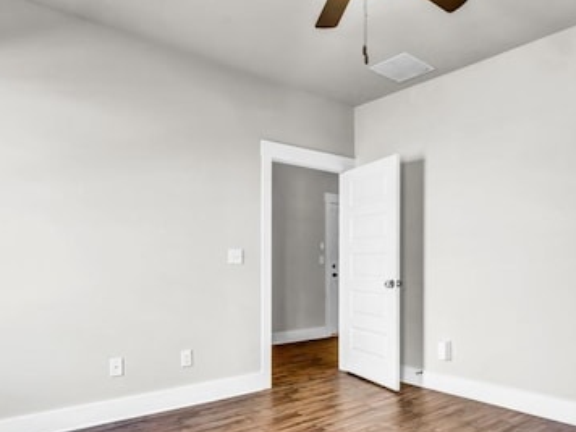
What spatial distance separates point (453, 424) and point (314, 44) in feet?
9.38

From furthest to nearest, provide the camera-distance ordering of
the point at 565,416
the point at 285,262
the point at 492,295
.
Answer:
the point at 285,262
the point at 492,295
the point at 565,416

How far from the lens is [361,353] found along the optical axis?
4.18 metres

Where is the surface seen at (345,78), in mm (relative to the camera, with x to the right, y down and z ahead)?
(525, -1178, 4072)

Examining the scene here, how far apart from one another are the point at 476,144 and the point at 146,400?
3.15 meters

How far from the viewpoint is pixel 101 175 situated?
11.1ft

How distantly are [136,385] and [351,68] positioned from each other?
2.93m

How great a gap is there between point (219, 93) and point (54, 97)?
117 cm

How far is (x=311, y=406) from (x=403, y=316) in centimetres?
123

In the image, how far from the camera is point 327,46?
11.5 ft

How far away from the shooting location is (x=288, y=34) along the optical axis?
3370 millimetres

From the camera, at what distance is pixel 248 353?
3.89 m

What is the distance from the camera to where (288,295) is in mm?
6299

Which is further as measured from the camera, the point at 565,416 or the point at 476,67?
the point at 476,67

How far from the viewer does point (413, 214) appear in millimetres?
4098

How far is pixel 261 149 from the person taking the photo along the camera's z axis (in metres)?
4.12

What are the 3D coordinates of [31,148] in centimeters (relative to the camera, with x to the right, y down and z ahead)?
(-153, -40, 318)

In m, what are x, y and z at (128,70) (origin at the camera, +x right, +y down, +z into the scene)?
(-1.08, -1.01, 3.57)

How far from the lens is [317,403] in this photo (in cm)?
348

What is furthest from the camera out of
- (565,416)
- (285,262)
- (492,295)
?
(285,262)

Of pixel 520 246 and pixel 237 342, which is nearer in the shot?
pixel 520 246

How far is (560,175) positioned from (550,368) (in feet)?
4.44

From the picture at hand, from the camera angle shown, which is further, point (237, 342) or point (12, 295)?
point (237, 342)
